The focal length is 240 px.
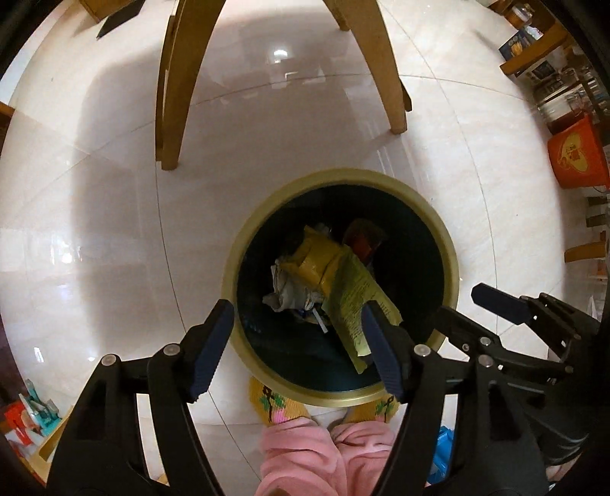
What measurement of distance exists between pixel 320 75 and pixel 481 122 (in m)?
0.53

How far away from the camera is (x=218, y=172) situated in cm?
47.9

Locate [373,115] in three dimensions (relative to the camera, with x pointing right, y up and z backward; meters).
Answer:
(0.178, 0.302, -0.493)

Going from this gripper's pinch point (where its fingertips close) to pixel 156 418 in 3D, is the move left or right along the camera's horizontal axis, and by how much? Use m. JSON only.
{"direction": "left", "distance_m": 0.040}

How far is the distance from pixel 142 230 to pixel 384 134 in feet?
2.04

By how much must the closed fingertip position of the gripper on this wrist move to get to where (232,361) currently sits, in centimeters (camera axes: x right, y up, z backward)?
(-15.4, -24.3, -34.4)

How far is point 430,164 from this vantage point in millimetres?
499

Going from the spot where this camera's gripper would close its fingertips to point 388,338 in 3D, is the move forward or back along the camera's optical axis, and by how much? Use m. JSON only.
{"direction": "back", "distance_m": 0.044}

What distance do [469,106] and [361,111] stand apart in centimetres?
40.5

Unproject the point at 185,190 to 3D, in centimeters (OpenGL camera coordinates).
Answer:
(-25.5, 11.1, -47.6)

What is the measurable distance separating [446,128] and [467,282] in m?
0.42

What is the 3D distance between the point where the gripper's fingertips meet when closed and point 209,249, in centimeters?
40.0

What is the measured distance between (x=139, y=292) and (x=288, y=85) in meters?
0.63

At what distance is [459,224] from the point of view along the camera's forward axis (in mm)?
500

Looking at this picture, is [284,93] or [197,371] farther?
[284,93]

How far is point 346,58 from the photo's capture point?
49.4 centimetres

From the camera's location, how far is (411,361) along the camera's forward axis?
7.2cm

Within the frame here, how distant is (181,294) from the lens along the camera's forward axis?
478 millimetres

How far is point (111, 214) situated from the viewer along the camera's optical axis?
46.6 centimetres

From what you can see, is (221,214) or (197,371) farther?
(221,214)

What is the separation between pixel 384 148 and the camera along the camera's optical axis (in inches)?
19.45

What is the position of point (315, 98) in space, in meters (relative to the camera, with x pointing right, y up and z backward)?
(0.039, 0.341, -0.490)

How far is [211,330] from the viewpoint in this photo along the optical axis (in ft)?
0.30

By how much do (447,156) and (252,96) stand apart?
0.52m

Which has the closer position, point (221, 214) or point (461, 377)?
point (461, 377)
